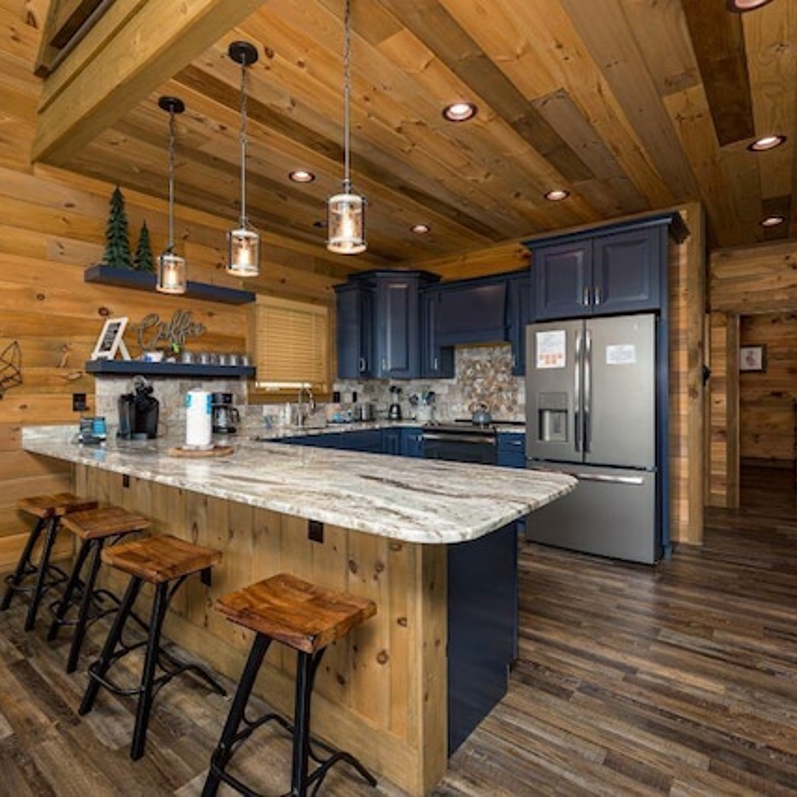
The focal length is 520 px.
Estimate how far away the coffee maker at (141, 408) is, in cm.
327.0
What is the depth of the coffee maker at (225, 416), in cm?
394.3
